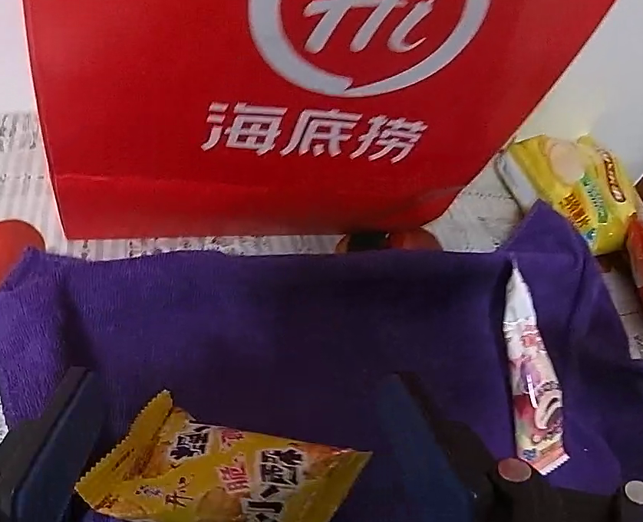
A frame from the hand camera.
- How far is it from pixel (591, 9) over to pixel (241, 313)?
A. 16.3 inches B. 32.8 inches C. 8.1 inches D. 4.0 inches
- C
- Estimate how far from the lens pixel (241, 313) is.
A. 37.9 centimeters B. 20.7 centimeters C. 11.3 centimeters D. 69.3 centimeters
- B
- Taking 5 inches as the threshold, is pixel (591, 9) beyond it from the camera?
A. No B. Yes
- B
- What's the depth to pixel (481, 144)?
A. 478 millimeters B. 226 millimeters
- B
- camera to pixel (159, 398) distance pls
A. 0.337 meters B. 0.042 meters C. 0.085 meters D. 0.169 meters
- D
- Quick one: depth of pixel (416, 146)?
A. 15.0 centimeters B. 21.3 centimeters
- B
